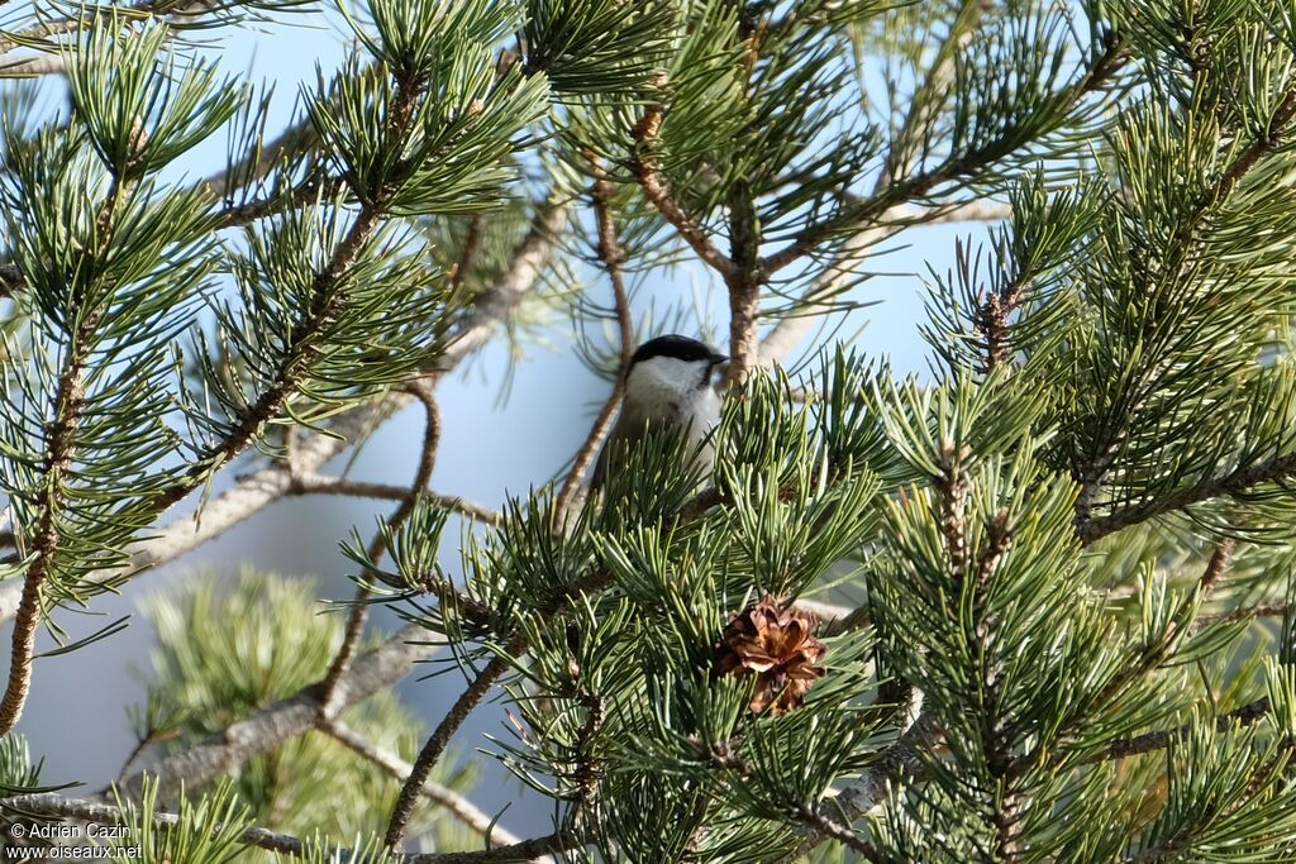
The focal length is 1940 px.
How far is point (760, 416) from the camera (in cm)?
43.0
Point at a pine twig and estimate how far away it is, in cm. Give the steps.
Pixel: (627, 338)
Edges: (561, 515), (600, 170)
Apparent span = sqrt((600 - 561)**2 + (515 - 170)**2) = 347 px
Real span ~ 10.9 cm
Depth = focal length * real span / apparent span = 1940 * 10.9 / 347 = 60.9 cm
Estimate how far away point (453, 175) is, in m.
0.448
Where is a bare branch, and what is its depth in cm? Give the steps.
Pixel: (282, 717)
Edges: (101, 798), (438, 640)
Apparent span = sqrt((438 - 101)**2 + (798 - 640)**2) = 372 px
Real span ~ 12.4 cm
Depth = focal length * real span / apparent span = 1940 * 12.4 / 372 = 64.7 cm
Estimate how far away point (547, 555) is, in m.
0.455
